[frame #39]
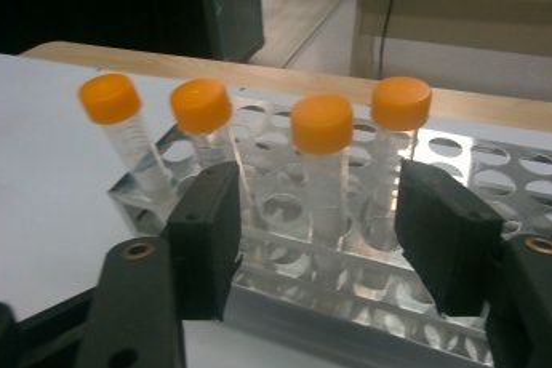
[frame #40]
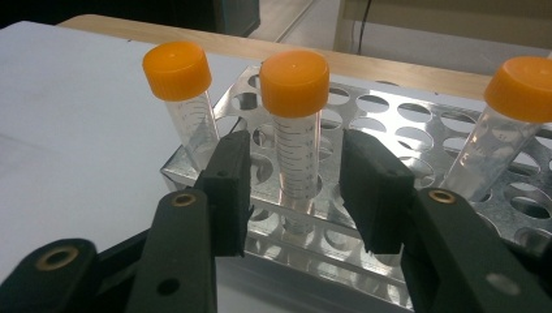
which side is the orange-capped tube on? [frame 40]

Right.

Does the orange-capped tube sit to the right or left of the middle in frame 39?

Left.

